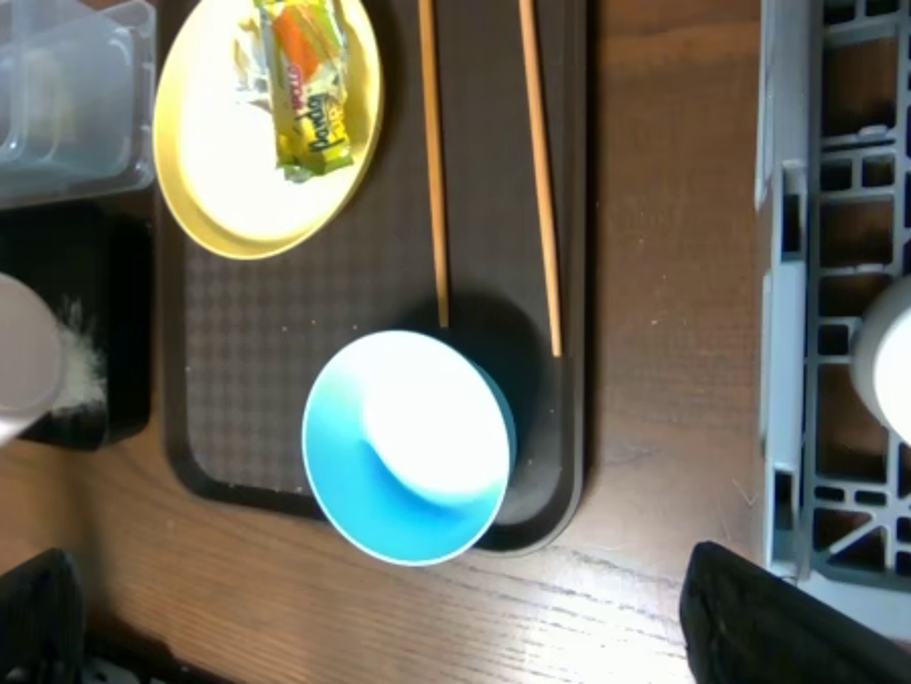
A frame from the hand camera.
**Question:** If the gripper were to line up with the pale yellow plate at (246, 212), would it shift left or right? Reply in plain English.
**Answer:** It's left for the pale yellow plate.

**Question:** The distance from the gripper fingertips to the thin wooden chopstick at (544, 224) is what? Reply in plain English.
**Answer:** Estimated at 10.8 inches.

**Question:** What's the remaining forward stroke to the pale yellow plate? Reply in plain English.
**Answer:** Looks like 14.6 inches.

